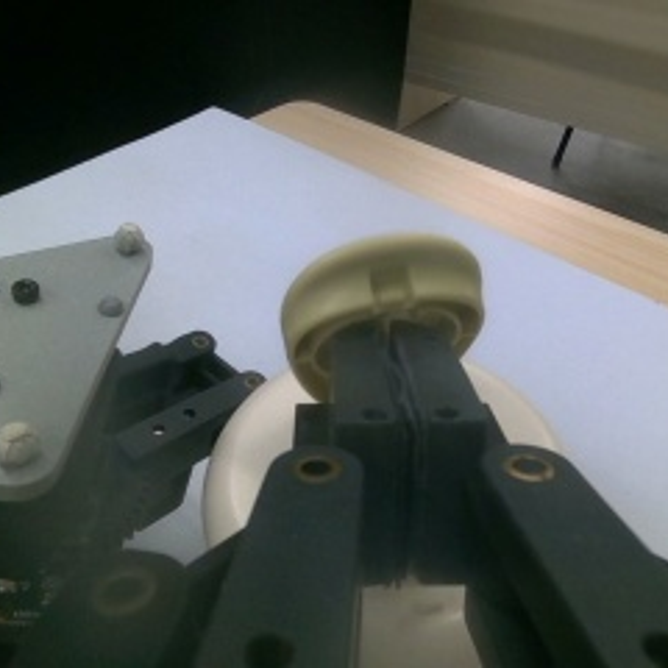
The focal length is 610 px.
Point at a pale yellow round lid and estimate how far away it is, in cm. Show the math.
Pixel: (382, 299)
Opposite edges: (284, 339), (480, 274)
Apparent span = sqrt((480 - 284)^2 + (339 - 274)^2) = 206 px
Physical span: about 3.5 cm
Depth = focal length * physical span / apparent span = 610 * 3.5 / 206 = 10.4 cm
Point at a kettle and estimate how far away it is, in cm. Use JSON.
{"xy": [243, 471], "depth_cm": 10.6}
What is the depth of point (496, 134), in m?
1.86
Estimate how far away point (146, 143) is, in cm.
48.8
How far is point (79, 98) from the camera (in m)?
0.77
